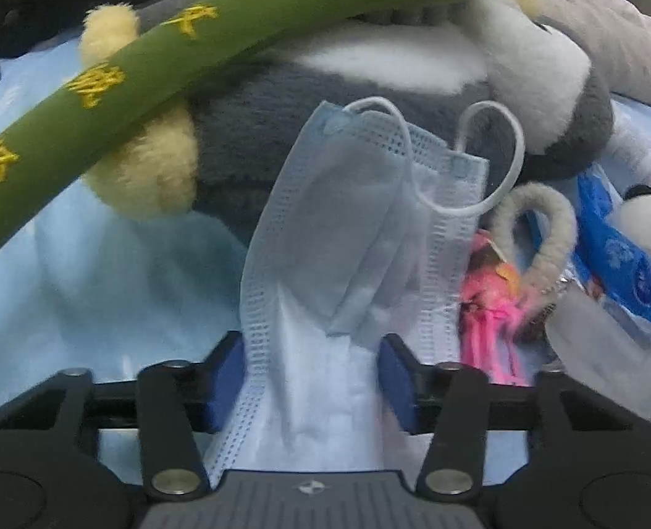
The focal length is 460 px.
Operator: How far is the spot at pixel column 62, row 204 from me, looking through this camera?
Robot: 0.184 m
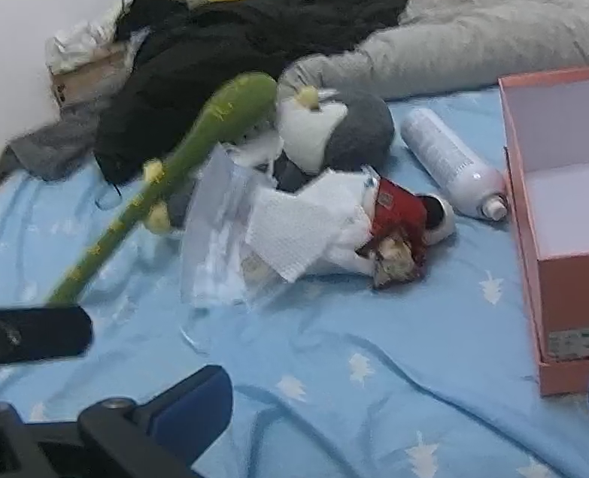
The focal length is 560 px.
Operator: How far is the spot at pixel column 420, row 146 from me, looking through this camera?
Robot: 0.654 m
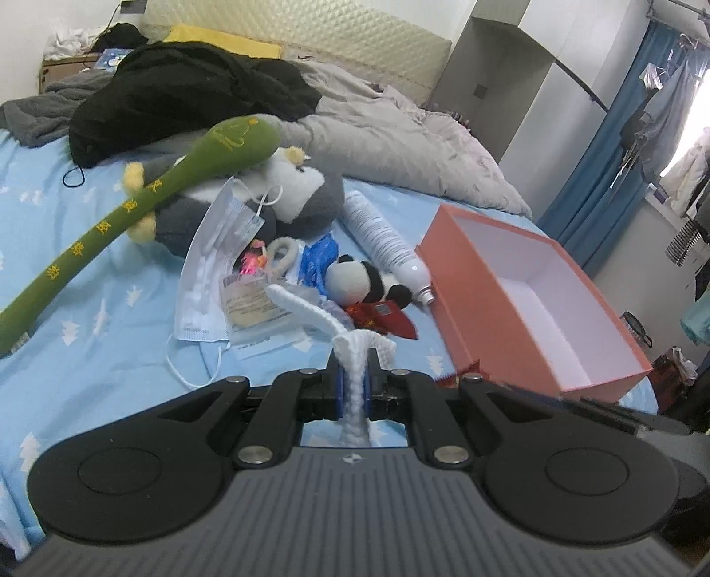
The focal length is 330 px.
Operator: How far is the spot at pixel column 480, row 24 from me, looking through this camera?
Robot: 1.533 m
